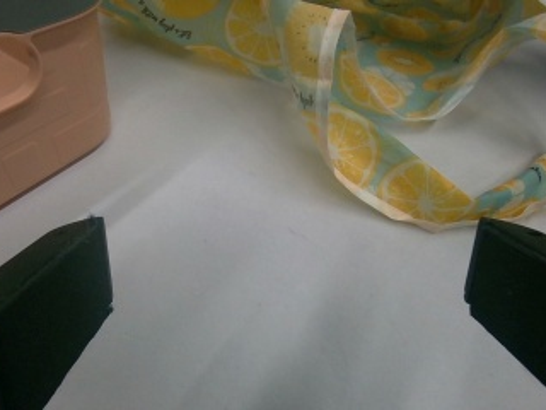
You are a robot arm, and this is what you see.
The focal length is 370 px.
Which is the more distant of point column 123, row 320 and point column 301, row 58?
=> point column 301, row 58
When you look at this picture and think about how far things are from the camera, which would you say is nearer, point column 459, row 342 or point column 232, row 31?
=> point column 459, row 342
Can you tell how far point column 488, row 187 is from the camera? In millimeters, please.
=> 228 millimetres
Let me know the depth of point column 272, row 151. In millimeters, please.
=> 222 millimetres
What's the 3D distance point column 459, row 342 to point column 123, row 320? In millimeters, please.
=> 139 millimetres
